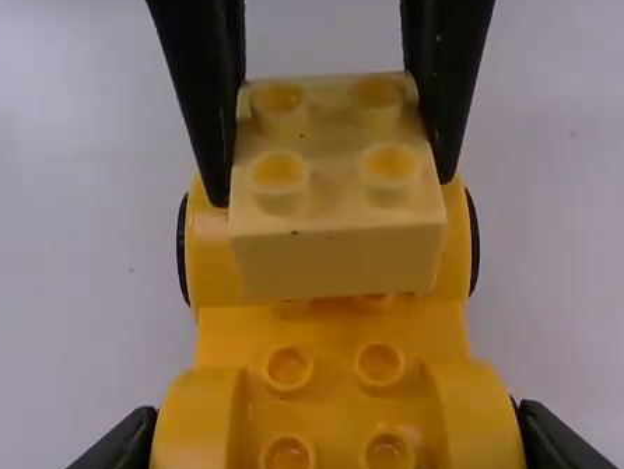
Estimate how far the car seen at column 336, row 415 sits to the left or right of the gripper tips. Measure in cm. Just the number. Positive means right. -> -0.1
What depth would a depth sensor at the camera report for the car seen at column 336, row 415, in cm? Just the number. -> 9.4
